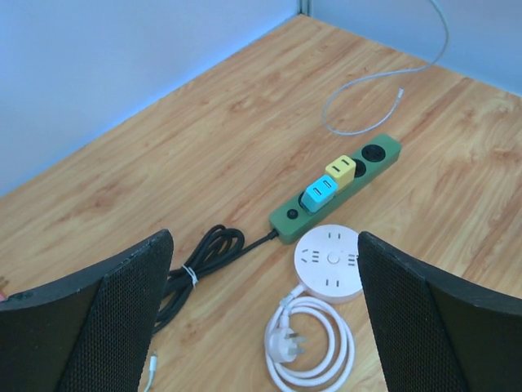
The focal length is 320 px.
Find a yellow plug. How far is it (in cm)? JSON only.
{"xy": [342, 171], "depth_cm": 42.6}
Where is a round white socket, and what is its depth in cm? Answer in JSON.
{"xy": [330, 263], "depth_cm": 40.2}
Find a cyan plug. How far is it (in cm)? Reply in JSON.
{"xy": [318, 195], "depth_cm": 40.5}
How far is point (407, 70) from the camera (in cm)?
65.9
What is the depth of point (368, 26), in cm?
78.2
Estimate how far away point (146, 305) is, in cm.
11.9
